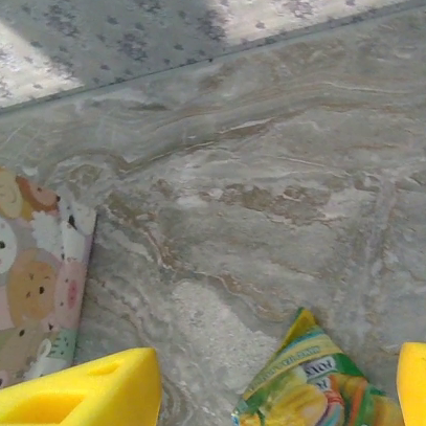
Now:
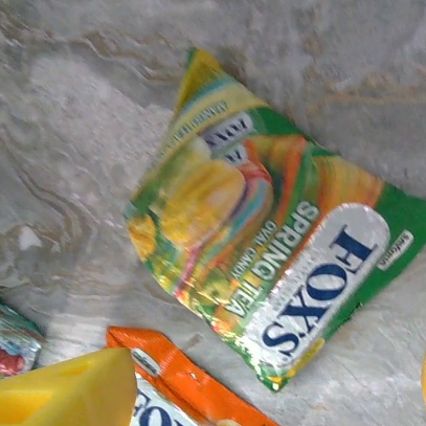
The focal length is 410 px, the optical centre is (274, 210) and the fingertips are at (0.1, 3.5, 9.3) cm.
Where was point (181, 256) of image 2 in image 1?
out of view
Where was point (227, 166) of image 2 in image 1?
[317, 390]
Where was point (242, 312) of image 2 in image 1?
out of view
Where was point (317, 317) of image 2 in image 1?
out of view
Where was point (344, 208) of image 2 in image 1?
out of view
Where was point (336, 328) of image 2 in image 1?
out of view
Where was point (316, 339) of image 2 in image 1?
out of view
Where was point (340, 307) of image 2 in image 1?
out of view
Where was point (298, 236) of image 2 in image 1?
out of view
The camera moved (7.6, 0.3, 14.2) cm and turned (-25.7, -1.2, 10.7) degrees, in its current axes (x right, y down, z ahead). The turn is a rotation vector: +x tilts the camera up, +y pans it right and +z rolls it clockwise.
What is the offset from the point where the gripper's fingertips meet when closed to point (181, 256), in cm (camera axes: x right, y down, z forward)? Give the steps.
In image 1: out of view, so can't triangulate
Estimated depth ~ 21.2 cm
Right of the camera = (x - centre x) * depth / focal length = (181 - 274) * 21.2 / 410 = -4.8 cm
Down from the camera = (y - centre y) * depth / focal length = (256 - 210) * 21.2 / 410 = 2.4 cm
Offset = (right, down, depth) - fingertips = (-4.8, 2.4, 21.2) - (0.1, 3.5, 9.3) = (-4.9, -1.1, 11.9) cm
If I closed now, would that point be between the fingertips? no
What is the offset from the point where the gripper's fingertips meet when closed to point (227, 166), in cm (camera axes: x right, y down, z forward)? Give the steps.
In image 1: (317, 390)
Lens distortion: small
Without the rotation = (317, 390) rotated by (25.7, 1.2, -10.7) degrees = (336, 186)
Shift in x = 336 - 227 = 109 px
Pixels from centre = 336 - 274 = 62 px
Depth = (focal length * move right - pixels from centre * move ahead) / shift = (410 * 7.6 - 62 * 14.2) / 109 = (3116 - 880.4) / 109 = 2235.6 / 109 = 20.5 cm
Right of the camera = (x - centre x) * depth / focal length = (227 - 274) * 20.5 / 410 = -2.4 cm
Down from the camera = (y - centre y) * depth / focal length = (166 - 210) * 20.5 / 410 = -2.2 cm
Offset = (right, down, depth) - fingertips = (-2.4, -2.2, 20.5) - (0.1, 3.5, 9.3) = (-2.5, -5.7, 11.2) cm
If I closed now, would that point be between the fingertips? no
